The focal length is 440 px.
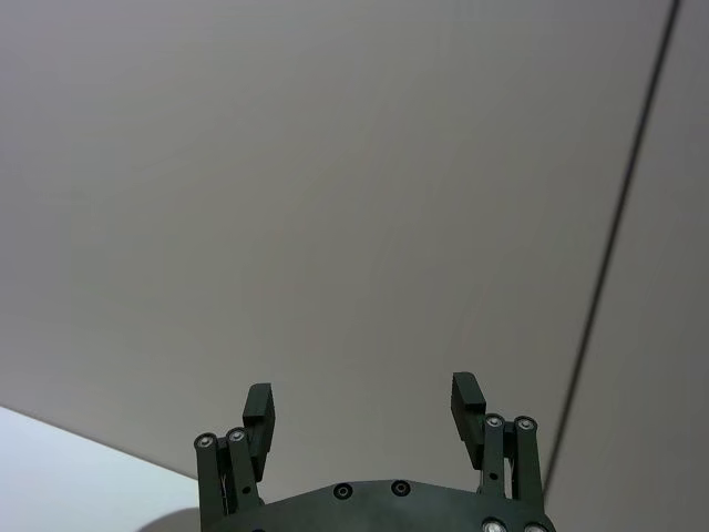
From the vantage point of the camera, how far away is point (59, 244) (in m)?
0.424

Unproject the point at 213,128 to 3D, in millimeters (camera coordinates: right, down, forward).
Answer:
(-109, -108, 340)

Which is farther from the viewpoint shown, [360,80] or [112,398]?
[112,398]

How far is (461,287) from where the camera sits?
303 millimetres

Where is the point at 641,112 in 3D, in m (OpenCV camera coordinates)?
(0.163, -0.087, 0.243)

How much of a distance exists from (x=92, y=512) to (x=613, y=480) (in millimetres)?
415

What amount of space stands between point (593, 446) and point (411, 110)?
0.260 metres

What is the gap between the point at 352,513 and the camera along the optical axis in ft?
0.314

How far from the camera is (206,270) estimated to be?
0.374 metres

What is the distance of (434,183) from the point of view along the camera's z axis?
11.50 inches

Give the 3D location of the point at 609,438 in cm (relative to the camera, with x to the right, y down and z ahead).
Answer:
(17.4, 11.6, 29.3)

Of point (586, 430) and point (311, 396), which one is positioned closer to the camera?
point (586, 430)

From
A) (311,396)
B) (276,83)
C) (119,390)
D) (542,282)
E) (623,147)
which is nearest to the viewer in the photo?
(623,147)

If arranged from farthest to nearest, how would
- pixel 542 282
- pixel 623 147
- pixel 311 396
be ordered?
1. pixel 311 396
2. pixel 542 282
3. pixel 623 147

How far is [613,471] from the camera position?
0.297 m

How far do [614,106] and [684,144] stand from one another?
0.139ft

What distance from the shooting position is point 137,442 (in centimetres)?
45.9

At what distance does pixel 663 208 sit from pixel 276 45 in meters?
0.271

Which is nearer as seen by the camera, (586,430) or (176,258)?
(586,430)

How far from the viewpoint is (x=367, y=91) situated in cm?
29.4

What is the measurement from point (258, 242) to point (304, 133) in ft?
0.306

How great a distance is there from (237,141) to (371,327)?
17.6cm

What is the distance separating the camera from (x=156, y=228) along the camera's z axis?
0.381 metres
